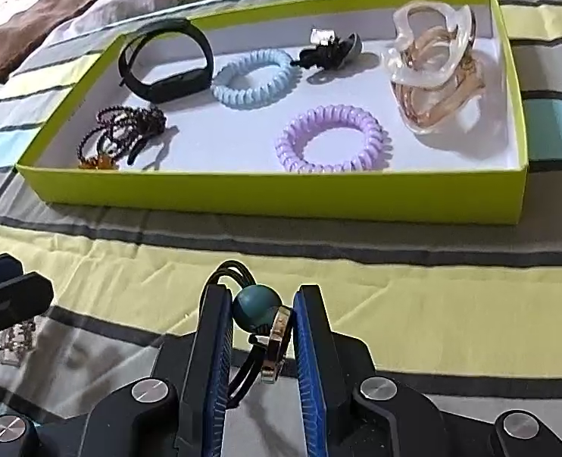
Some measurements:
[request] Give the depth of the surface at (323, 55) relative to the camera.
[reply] 26.0 centimetres
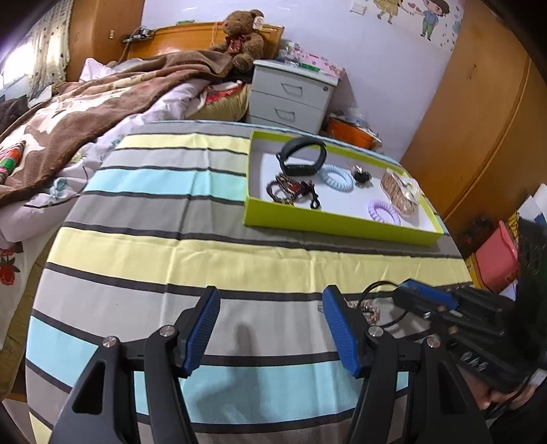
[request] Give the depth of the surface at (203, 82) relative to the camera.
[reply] 69.8 centimetres
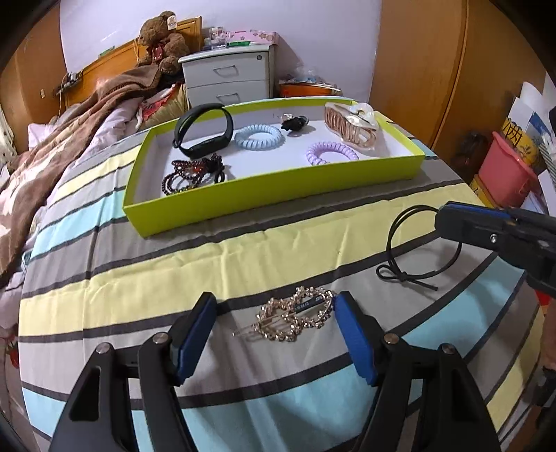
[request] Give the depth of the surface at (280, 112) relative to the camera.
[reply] 24.4 centimetres
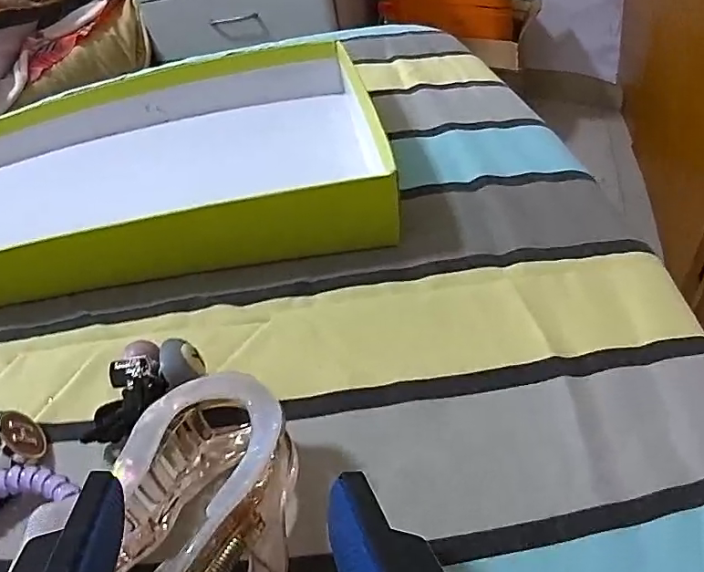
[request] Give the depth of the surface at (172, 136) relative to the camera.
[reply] 30.3 centimetres
